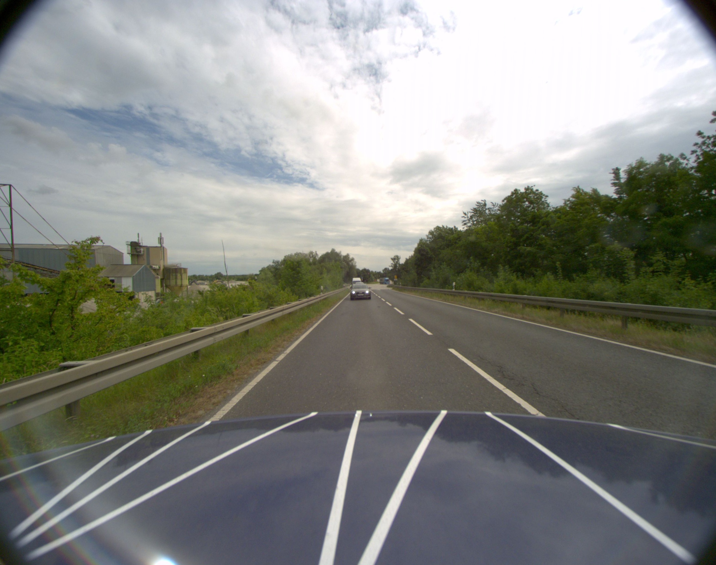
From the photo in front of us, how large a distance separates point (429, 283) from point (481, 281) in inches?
421

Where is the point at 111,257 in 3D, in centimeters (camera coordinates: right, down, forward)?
(-6468, -724, 6553)

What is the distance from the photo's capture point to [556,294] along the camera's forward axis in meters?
11.1

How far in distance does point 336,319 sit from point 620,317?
9.17m

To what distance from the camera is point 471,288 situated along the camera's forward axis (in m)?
19.1

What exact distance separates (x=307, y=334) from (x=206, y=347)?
4.10m

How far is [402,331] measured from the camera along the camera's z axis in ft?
27.0

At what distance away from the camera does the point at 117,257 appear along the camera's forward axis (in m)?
67.8

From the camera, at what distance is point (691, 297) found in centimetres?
699

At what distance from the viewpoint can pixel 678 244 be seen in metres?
12.0

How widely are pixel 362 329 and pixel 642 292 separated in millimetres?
8505

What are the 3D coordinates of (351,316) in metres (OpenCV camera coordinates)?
(-0.39, 1.52, 12.10)

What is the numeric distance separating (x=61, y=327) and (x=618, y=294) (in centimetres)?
1565

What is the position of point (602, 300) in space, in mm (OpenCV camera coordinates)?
(8890, 565, 9177)

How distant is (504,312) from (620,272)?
4503 mm

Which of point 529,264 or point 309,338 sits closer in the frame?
point 309,338

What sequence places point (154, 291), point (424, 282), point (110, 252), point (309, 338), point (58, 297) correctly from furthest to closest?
point (154, 291) → point (110, 252) → point (424, 282) → point (309, 338) → point (58, 297)

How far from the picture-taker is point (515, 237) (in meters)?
23.6

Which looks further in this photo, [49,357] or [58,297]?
[49,357]

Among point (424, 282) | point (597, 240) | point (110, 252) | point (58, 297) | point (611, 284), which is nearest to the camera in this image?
point (58, 297)

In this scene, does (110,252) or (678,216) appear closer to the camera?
(678,216)

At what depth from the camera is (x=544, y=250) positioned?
2108 centimetres

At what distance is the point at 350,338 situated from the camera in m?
7.49
